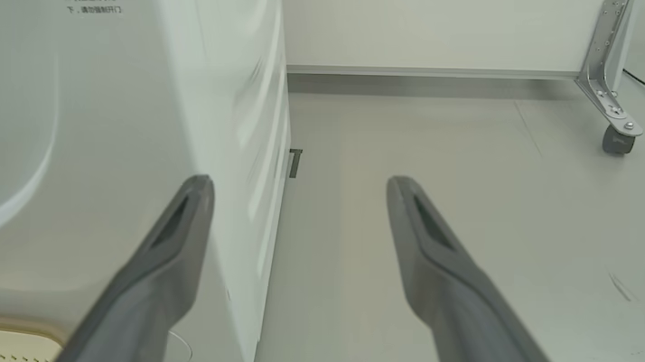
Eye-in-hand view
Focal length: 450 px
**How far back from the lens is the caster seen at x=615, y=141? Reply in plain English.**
Around 0.791 meters.

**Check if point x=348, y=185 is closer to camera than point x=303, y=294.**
No

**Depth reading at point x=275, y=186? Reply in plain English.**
It's roughly 0.637 meters from the lens.

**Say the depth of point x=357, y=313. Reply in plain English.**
About 0.565 meters from the camera.

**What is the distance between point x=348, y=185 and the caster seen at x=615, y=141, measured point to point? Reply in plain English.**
Around 0.463 meters.

